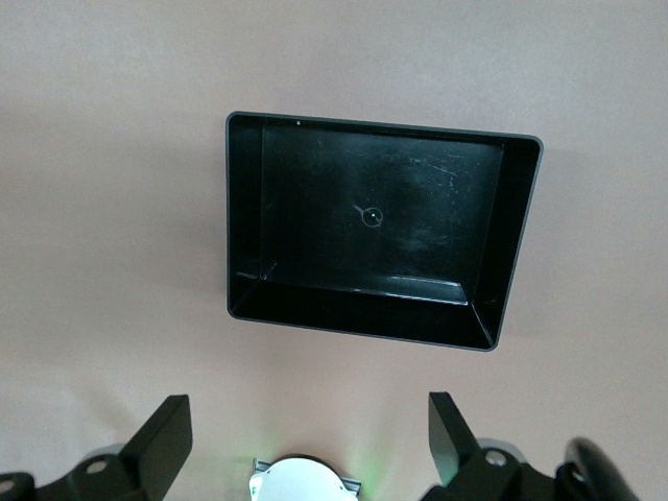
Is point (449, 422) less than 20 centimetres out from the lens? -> yes
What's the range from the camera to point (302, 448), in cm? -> 68.1 centimetres
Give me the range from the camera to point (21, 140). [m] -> 0.577 metres
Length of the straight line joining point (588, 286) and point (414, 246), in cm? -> 23.4 centimetres
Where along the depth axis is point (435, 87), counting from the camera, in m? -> 0.483 metres
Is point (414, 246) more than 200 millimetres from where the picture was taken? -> yes
